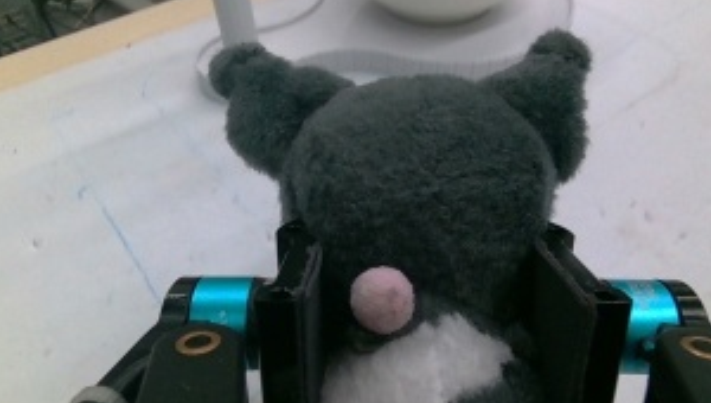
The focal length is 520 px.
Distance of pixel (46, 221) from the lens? Estimated at 24.7cm.
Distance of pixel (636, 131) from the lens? Estimated at 27.6cm.
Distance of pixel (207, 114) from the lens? Estimated at 29.7cm.
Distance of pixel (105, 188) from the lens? Estimated at 26.0cm.
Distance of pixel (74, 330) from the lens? Estimated at 20.7cm.
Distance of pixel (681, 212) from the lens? Estimated at 23.7cm.
